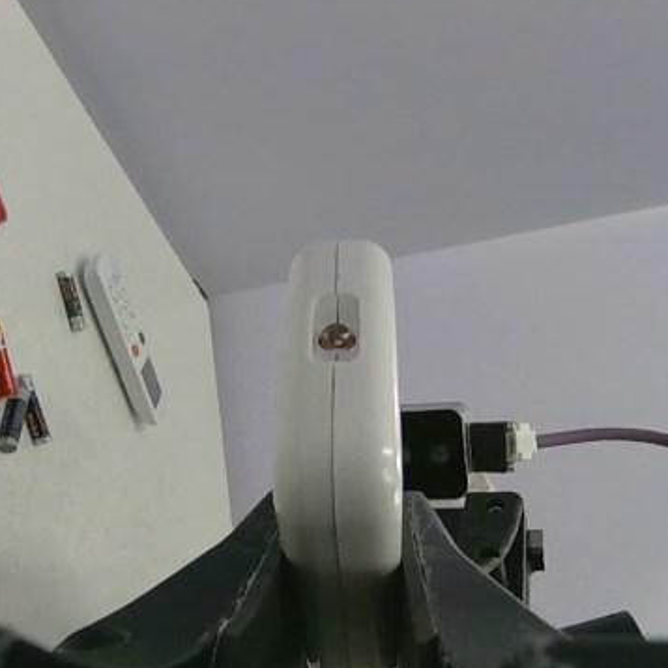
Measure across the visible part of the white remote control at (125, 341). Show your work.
Actual size ≈ 13.7 cm
Opposite edges: (93, 259), (156, 419)
Apparent size = sqrt((156 - 93)^2 + (419 - 259)^2) = 172 px
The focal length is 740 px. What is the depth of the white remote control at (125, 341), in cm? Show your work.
Depth = focal length * actual size / apparent size = 740 * 13.7 / 172 = 58.9 cm
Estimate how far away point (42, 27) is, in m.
0.603
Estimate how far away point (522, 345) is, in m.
0.938
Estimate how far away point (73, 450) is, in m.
0.489
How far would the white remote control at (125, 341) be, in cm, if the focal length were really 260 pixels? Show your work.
Depth = focal length * actual size / apparent size = 260 * 13.7 / 172 = 20.7 cm
